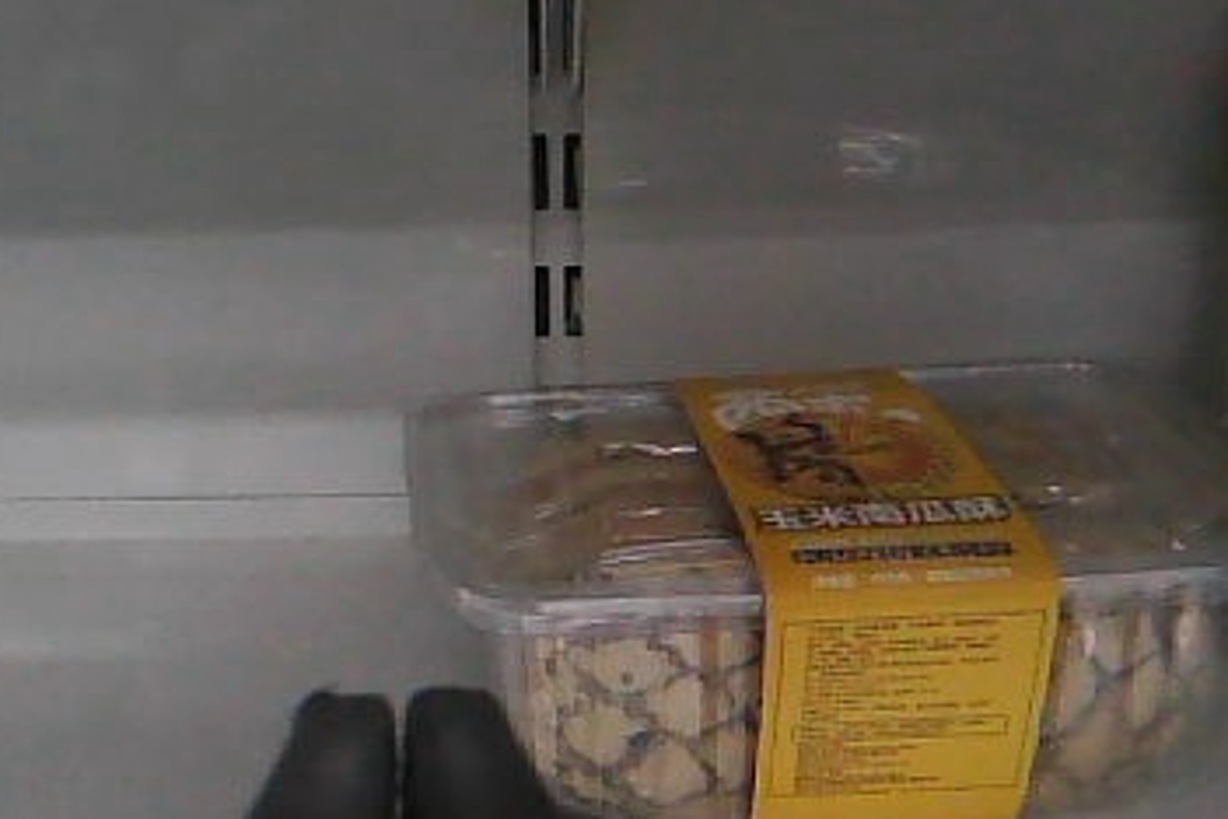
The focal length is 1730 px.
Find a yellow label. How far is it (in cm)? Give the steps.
Pixel: (911, 582)
Opposite edges: (768, 616), (1055, 570)
Span in pixels = √((1055 - 768)² + (616 - 570)²) = 291 px
Real span ≈ 7.2 cm
Depth = focal length × real span / span in pixels = 1730 × 7.2 / 291 = 42.8 cm
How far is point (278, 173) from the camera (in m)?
0.622
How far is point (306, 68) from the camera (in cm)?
60.7
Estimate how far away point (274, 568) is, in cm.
63.9
